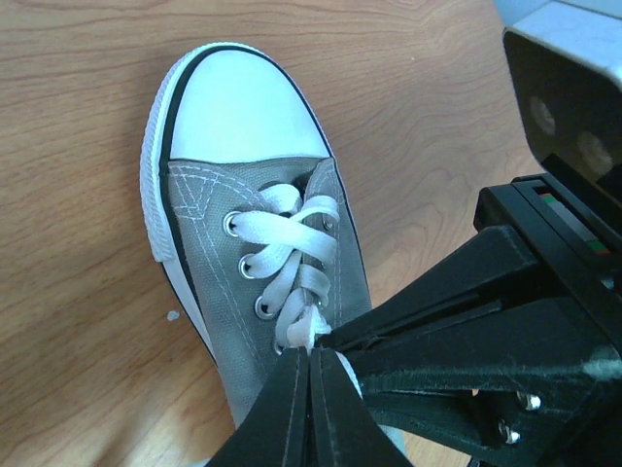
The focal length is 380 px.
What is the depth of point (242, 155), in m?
0.14
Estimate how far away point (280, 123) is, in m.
0.16
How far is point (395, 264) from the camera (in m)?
0.24
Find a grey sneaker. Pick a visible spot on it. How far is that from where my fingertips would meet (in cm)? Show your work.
Where the fingertips would meet: pixel (310, 372), depth ≈ 9.5 cm
Grey sneaker: pixel (249, 221), depth ≈ 13.3 cm
Forward = object depth - fingertip depth = 13.3 - 9.5 = 3.8 cm
Right of the fingertips ≈ -2.1 cm
Down from the fingertips ≈ -3.9 cm
Total distance = √(forward² + right² + down²) = √(3.8² + (-2.1)² + (-3.9)²) = 5.8 cm
